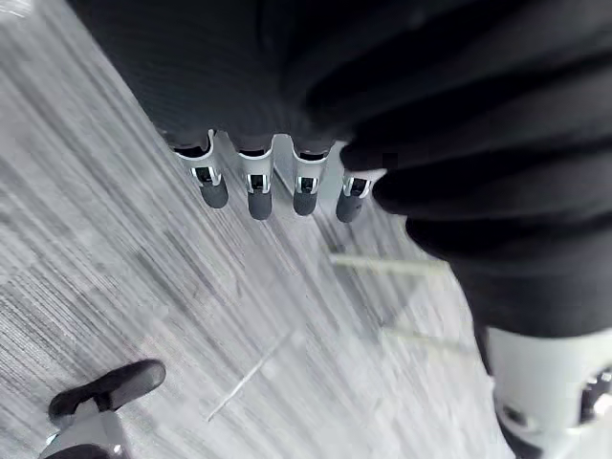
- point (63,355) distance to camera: 19.5 inches
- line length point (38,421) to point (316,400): 23.6 inches
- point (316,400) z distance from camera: 32.1 inches
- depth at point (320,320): 31.4 inches
